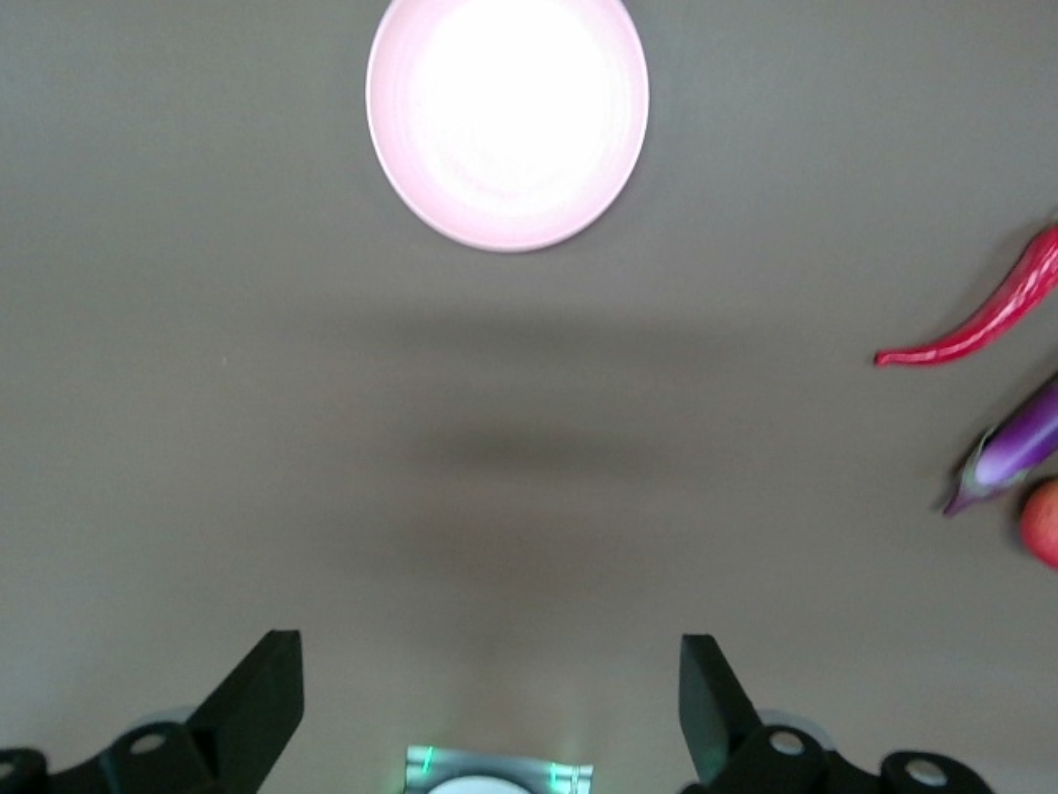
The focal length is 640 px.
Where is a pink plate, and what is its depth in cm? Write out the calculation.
Pixel: (506, 116)
Endpoints: (369, 126), (645, 126)
Apparent size = 645 - 369 = 276 px
Physical size ~ 19.6 cm
Depth = focal length * physical size / apparent size = 640 * 19.6 / 276 = 45.4 cm
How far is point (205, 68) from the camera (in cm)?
46.8
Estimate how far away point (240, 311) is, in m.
0.525
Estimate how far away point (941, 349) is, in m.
0.497
